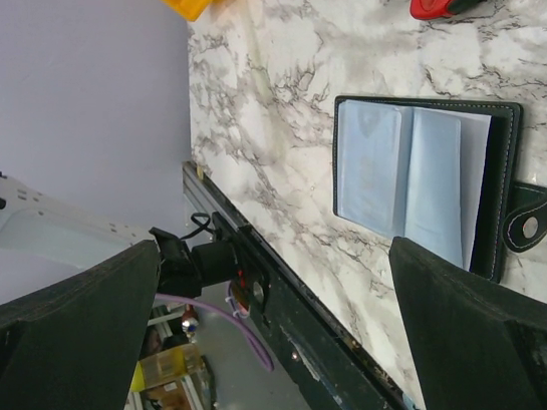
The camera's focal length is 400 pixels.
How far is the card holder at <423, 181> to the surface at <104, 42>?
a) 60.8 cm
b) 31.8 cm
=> a) 60.8 cm
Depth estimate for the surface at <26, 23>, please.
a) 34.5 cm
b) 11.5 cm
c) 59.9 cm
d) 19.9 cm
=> c) 59.9 cm
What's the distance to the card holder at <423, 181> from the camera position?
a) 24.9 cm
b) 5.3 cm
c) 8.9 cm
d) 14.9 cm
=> a) 24.9 cm
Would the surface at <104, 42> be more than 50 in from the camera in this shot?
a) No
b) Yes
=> a) No
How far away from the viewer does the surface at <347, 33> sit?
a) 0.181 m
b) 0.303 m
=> b) 0.303 m
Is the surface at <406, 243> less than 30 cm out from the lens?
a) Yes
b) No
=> a) Yes
